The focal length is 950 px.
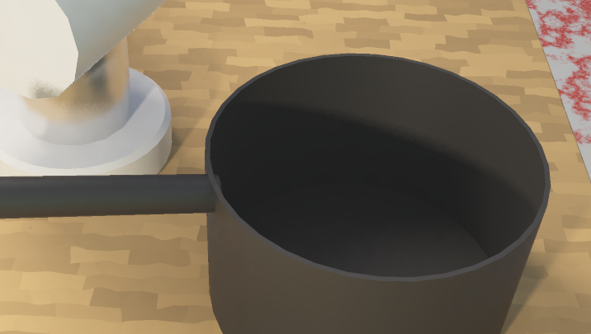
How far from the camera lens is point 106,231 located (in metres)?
0.650

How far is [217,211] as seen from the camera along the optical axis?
1.723 ft

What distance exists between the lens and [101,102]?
647 mm

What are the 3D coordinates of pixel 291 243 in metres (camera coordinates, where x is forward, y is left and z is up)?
(0.647, 0.003, -0.052)

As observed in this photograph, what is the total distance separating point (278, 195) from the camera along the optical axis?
681mm

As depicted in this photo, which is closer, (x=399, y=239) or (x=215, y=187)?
(x=215, y=187)

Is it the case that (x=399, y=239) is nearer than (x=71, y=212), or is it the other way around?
(x=71, y=212)

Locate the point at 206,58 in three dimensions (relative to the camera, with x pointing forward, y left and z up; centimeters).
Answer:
(81.0, 7.6, 9.3)

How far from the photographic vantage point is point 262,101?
61.4 centimetres

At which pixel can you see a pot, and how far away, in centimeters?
(338, 202), 68.0 centimeters

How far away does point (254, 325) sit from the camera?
1.784 feet

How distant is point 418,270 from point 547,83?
26.2cm

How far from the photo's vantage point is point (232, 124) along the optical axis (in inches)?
23.41

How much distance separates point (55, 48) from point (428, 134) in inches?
9.96

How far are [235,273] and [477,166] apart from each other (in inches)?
7.66

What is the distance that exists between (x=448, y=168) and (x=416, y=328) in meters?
0.176

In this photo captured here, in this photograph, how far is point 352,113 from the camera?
25.77 inches
